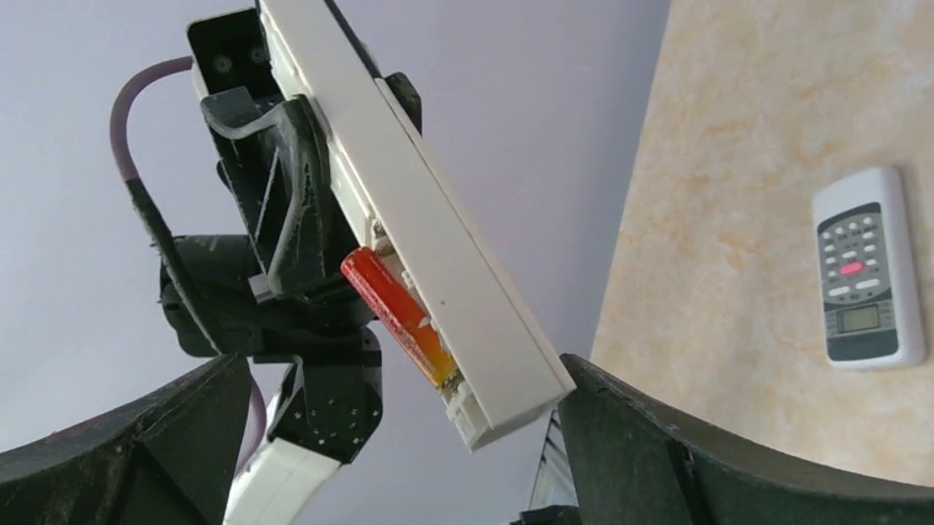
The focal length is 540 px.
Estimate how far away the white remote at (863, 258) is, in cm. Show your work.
Actual size ≈ 13.2 cm
Opposite edges: (853, 175), (878, 367)
Size in pixels = √((878 − 853)² + (367 − 175)²) = 194 px
Depth = focal length × actual size ÷ size in pixels = 540 × 13.2 ÷ 194 = 36.7 cm
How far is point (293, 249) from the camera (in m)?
0.183
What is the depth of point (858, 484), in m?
0.064
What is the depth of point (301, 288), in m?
0.206
